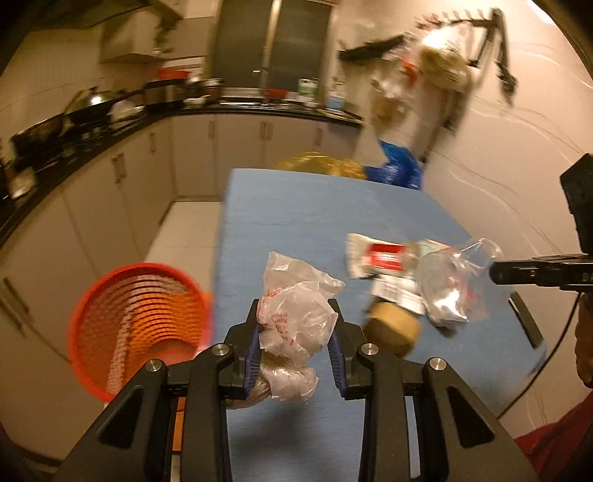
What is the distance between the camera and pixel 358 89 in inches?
58.02

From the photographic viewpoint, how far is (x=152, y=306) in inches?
11.85

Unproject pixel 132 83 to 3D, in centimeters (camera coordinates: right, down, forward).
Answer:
(-139.5, -139.4, 118.7)

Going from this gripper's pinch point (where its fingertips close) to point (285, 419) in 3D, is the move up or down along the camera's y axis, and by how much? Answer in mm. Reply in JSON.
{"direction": "down", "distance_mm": 131}

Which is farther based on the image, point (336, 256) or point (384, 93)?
point (384, 93)

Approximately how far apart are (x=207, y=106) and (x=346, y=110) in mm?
1195

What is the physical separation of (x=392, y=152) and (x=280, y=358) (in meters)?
1.231

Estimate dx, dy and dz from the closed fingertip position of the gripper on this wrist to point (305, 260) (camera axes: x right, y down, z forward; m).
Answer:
(0.017, -0.013, 0.227)

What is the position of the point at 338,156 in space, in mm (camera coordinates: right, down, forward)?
(349, -723, 1701)

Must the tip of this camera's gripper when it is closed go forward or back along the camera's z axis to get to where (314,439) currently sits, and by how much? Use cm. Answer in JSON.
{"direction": "forward", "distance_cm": 2.8}

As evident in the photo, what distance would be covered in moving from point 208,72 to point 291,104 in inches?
34.18

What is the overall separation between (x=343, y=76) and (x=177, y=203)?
6.114 ft

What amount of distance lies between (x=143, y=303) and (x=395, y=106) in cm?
142.4

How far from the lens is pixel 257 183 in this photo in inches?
21.44

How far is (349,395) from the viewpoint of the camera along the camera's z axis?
0.065 metres

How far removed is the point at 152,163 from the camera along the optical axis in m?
1.162

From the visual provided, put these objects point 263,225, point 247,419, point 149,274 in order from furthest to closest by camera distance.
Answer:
1. point 263,225
2. point 149,274
3. point 247,419

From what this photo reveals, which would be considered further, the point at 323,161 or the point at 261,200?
the point at 323,161

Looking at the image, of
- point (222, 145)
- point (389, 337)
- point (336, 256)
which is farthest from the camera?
point (222, 145)

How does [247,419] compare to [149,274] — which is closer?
[247,419]

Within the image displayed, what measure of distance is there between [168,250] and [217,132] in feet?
2.942

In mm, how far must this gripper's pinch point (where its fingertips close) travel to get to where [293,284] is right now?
27

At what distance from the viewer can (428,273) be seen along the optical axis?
0.301m

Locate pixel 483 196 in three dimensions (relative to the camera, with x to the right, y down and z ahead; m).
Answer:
(0.680, -0.181, 0.598)

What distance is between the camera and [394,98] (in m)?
0.968

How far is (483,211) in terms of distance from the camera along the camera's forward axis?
1.981ft

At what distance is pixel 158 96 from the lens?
1.134m
